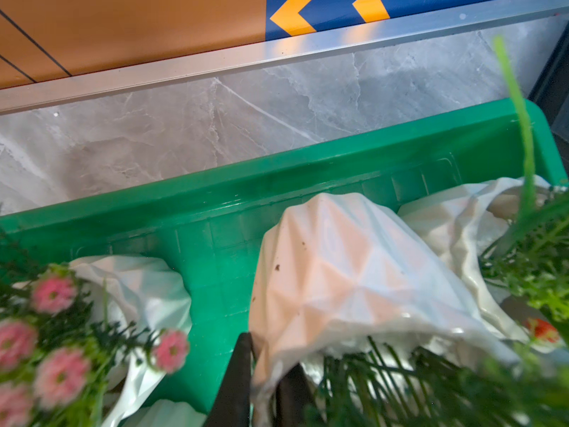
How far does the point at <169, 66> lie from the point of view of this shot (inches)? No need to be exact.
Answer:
Roughly 9 in from the viewpoint.
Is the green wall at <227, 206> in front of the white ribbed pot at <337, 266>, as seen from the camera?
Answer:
No
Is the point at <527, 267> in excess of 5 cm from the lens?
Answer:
Yes
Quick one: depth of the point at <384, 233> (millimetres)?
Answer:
97 mm or so.
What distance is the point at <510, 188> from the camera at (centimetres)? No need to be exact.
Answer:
Roughly 14 cm from the viewpoint.
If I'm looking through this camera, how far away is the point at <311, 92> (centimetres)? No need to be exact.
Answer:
Roughly 23 cm.
